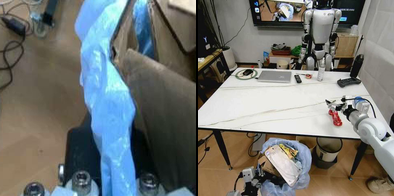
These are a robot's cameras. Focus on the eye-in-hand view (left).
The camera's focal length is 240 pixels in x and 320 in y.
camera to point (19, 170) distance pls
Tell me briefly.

Its depth is about 875 millimeters.

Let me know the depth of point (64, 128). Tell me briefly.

1072 millimeters.

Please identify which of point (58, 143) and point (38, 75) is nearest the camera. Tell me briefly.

I'd say point (58, 143).

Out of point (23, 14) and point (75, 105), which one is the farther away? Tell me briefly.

That's point (23, 14).

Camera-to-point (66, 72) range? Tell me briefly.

It's about 1275 millimeters away.

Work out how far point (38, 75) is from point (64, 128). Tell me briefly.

Best guess: 267 millimeters.

